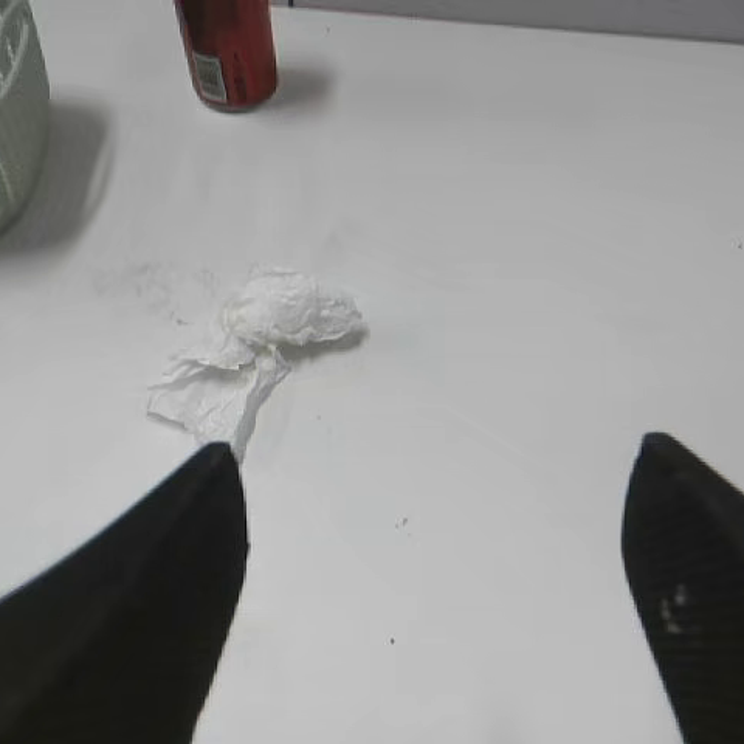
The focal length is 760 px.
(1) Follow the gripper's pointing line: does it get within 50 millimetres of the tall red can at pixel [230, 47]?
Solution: Nope
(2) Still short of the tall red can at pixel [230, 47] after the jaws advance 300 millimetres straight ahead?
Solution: Yep
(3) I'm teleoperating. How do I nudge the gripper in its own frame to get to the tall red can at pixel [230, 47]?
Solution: 114 millimetres left, 46 millimetres up and 378 millimetres forward
